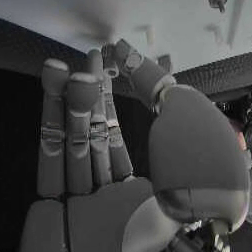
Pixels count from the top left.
Query: how far is it pixel 65,14 to pixel 181,57
Use centimeters. Digits only.
Result: 16.1
Query: how far is it pixel 123,9 to pixel 111,28
Use centimeters. Digits only.
Result: 2.4
Query: how far is it pixel 169,48 to pixel 86,38
Use centimeters. Digits only.
Result: 10.0
Query: which is nearer, pixel 65,14 or pixel 86,38
Result: pixel 65,14
Query: In this picture, how far from the camera is pixel 181,57, in centimeters? Digits only.
Result: 17.8
Query: I need to know which of pixel 169,48 and pixel 111,28 is farther from the camera.
Result: pixel 169,48
